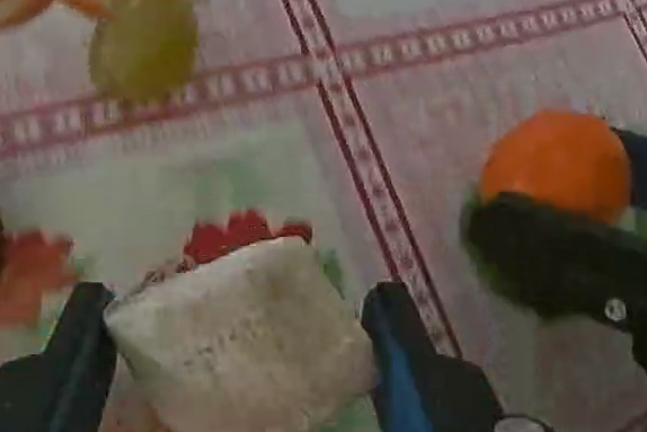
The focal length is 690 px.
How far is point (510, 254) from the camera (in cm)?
13.6
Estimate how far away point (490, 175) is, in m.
0.148
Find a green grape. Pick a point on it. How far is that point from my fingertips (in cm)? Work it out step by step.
Where the fingertips would meet: at (235, 301), depth ≈ 13.1 cm
Green grape: at (143, 46), depth ≈ 14.5 cm
Forward = object depth - fingertip depth = 14.5 - 13.1 = 1.4 cm
Right of the fingertips ≈ -1.9 cm
Down from the fingertips ≈ -5.0 cm
Straight-line distance = √(forward² + right² + down²) = √(1.4² + (-1.9)² + (-5.0)²) = 5.5 cm
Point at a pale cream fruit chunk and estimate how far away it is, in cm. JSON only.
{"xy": [245, 366], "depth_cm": 9.4}
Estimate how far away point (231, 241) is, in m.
0.149
